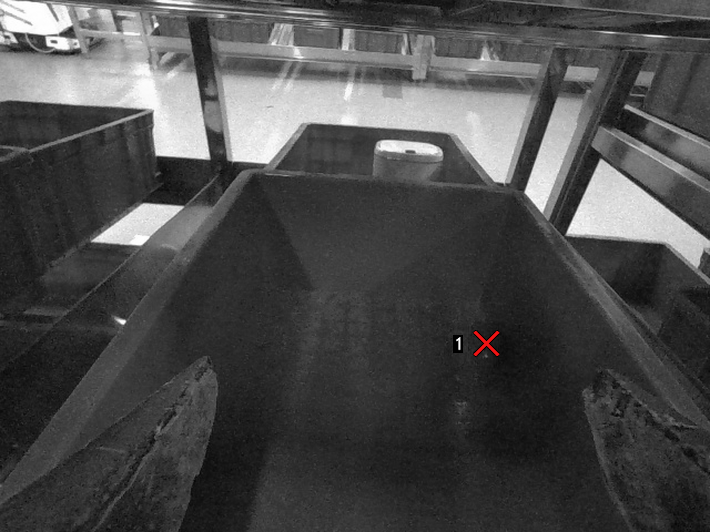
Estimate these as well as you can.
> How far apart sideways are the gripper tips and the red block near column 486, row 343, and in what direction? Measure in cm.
Right by 13.2cm.
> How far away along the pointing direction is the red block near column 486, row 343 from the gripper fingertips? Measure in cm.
33.6cm.
